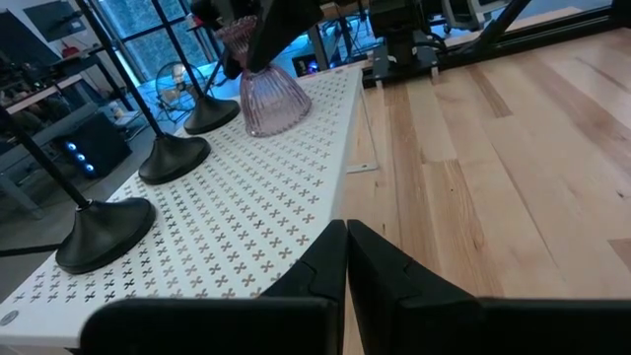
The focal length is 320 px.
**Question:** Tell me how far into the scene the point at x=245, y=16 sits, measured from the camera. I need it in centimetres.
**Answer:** 27.0 centimetres.

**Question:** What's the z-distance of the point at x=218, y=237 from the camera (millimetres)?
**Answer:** 196 millimetres.

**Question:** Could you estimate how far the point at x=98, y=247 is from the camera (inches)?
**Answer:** 8.1 inches.

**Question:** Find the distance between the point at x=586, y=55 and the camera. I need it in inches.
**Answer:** 19.7 inches.

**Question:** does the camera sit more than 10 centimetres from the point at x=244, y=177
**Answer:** Yes.

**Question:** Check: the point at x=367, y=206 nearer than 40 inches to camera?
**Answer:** Yes.

